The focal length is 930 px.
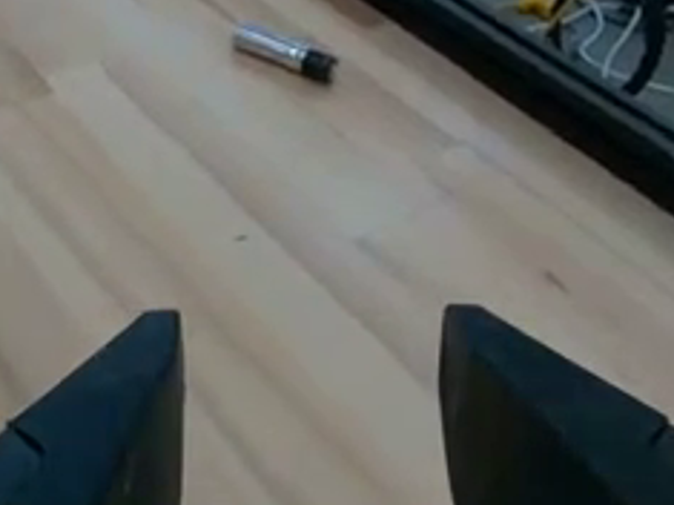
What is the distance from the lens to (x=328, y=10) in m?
0.409

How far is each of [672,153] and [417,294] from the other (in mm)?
114

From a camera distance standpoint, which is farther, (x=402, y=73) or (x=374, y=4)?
(x=374, y=4)

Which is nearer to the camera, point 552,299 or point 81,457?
point 81,457

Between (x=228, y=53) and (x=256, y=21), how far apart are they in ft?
0.098

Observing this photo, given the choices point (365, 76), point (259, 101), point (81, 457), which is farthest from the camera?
point (365, 76)

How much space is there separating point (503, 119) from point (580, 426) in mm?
298

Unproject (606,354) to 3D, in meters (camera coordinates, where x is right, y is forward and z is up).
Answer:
(0.076, 0.285, -0.029)

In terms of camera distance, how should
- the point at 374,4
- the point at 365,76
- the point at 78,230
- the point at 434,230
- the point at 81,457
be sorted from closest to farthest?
the point at 81,457, the point at 78,230, the point at 434,230, the point at 365,76, the point at 374,4

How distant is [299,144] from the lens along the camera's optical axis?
1.083ft

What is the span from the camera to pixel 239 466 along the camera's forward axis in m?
0.229

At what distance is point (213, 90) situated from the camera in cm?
34.7

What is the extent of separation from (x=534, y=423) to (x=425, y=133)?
27.6cm

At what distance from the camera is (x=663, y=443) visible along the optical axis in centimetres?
7.8

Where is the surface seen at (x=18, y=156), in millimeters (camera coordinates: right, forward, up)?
(-104, 297, 31)

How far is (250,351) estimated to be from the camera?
257 millimetres

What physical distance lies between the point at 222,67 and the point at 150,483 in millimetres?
289

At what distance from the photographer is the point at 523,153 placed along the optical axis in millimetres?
353

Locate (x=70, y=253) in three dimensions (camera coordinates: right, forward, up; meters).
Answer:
(-0.079, 0.269, 0.000)

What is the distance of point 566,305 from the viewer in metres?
0.296

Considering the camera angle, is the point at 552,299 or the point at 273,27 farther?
the point at 273,27

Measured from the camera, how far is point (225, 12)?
39.1 centimetres

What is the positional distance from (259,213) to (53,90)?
0.309 ft
